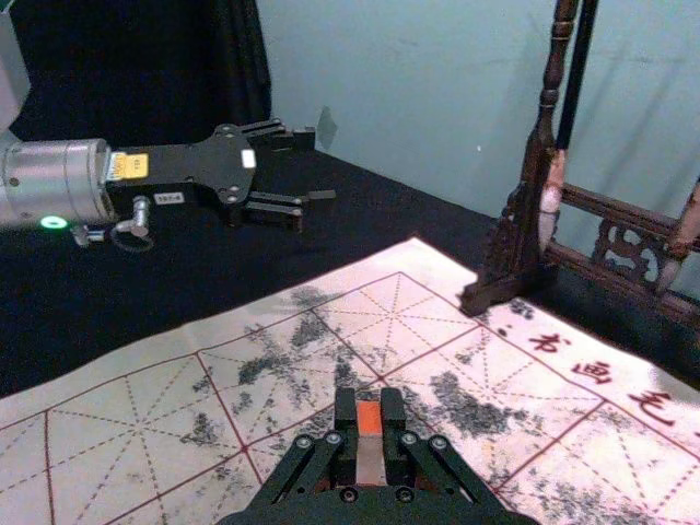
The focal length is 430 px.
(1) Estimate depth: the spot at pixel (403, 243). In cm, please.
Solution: Roughly 46.0 cm from the viewpoint.
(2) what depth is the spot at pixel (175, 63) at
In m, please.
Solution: It's about 0.780 m away.
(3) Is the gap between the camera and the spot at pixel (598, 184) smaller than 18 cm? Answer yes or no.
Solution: No
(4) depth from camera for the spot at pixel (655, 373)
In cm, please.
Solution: Its depth is about 28.0 cm.
